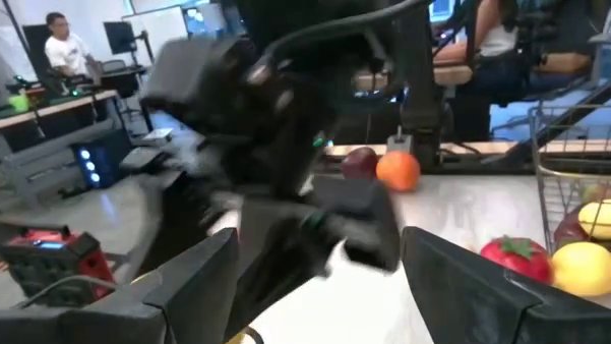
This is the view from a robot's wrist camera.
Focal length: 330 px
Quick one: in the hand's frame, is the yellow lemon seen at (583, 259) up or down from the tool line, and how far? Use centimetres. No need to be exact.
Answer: The gripper's vertical error to the yellow lemon seen at (583, 259), expressed in its own frame, is 13 cm down.
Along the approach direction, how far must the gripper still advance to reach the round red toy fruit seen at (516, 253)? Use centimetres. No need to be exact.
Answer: That'd be 19 cm.
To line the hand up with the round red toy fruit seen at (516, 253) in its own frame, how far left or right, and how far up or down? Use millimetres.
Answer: Move 220 mm to the right and 122 mm down.
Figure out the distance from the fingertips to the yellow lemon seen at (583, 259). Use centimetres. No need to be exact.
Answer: Something like 37 cm.
